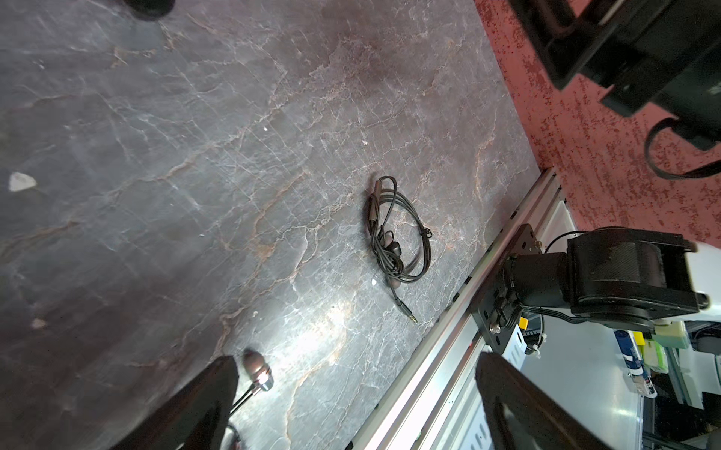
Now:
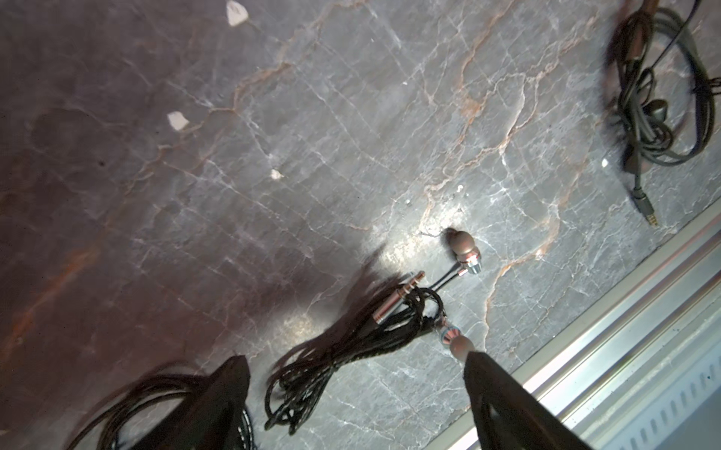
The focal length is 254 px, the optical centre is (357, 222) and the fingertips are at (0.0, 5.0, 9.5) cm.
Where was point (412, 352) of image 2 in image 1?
out of view
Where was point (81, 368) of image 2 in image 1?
out of view
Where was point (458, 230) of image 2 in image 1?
[253, 351]
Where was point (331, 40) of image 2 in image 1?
[129, 204]
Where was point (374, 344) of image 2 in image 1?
out of view
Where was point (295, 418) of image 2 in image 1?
out of view
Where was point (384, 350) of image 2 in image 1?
out of view
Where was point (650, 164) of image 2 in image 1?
[399, 282]
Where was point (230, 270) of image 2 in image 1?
out of view
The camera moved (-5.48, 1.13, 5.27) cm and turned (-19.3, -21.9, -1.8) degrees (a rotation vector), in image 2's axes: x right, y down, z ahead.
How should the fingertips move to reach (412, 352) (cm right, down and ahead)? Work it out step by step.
Same point in image 1: out of view, so can't triangulate
Estimated depth ≈ 14.5 cm
Right of the camera ≈ 3.2 cm
Down from the camera ≈ 7.0 cm
From the fingertips = (right, down, depth) - fingertips = (3.2, 7.0, 14.5) - (0.0, 5.0, 9.5) = (3.2, 2.0, 5.0) cm
Between the fingers? no
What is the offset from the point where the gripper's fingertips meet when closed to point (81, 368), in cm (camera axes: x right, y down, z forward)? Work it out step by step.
Same point in image 1: out of view, so can't triangulate
Estimated depth ≈ 11.0 cm
Right of the camera ≈ -12.0 cm
Down from the camera ≈ 5.9 cm
From the fingertips = (right, down, depth) - fingertips = (-12.0, 5.9, 11.0) - (0.0, 5.0, 9.5) = (-12.0, 0.9, 1.5) cm
Between the fingers? no
